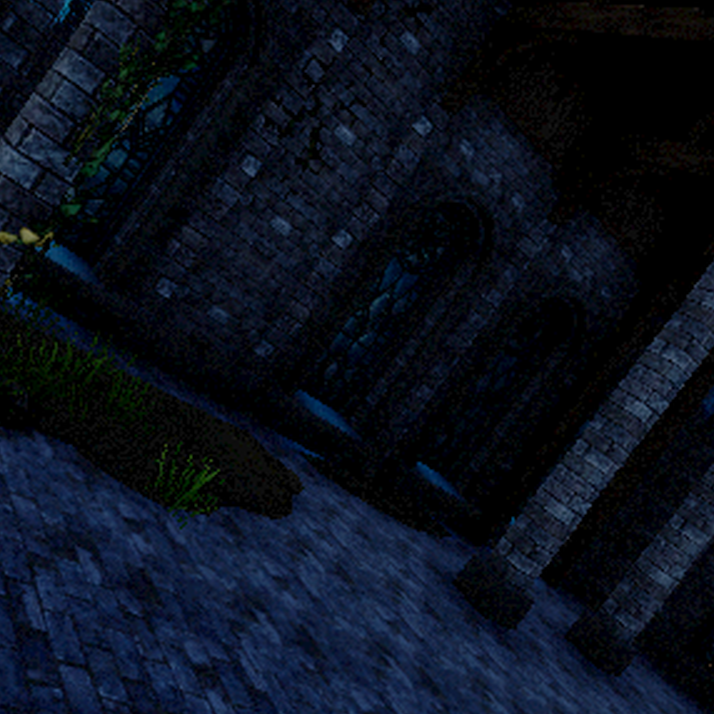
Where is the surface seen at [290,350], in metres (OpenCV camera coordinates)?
(-1.03, -0.10, 11.84)

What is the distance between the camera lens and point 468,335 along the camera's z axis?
44.1 ft

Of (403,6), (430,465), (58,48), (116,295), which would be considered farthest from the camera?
(430,465)

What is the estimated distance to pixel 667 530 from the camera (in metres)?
12.6

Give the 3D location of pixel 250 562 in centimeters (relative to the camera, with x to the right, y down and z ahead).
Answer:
(-89, 168, 649)

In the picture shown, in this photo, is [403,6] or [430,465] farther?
[430,465]

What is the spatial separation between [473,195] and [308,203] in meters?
2.62

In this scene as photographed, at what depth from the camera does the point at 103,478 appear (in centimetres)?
600

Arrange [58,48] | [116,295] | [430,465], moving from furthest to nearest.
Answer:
[430,465] > [116,295] > [58,48]

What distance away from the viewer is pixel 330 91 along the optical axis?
10527mm

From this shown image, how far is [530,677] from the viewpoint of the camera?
9.14 metres

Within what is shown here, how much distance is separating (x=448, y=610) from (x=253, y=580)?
12.8 ft

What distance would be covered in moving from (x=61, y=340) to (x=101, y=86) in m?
3.56

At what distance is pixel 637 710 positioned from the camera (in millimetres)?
11443

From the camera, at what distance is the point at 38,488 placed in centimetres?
511

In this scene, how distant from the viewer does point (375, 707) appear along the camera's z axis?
5.59 meters

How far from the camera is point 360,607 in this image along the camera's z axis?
289 inches

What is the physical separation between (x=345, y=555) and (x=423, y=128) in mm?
6144

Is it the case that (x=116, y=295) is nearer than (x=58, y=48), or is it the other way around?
(x=58, y=48)

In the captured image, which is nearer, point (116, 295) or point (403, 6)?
point (116, 295)

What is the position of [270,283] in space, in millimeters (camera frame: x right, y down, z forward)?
(-1254, -1048, 11215)

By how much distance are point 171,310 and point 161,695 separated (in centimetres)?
720

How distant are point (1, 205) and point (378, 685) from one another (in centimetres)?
442
